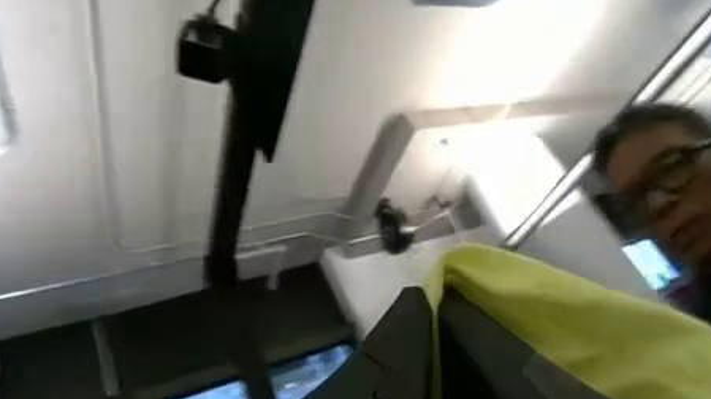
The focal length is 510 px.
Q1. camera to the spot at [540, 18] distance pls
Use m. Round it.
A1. about 2.07 m

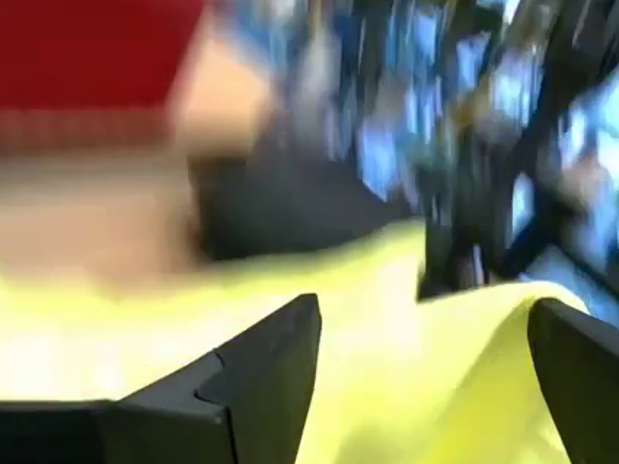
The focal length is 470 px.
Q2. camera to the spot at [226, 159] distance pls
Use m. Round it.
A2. about 0.54 m

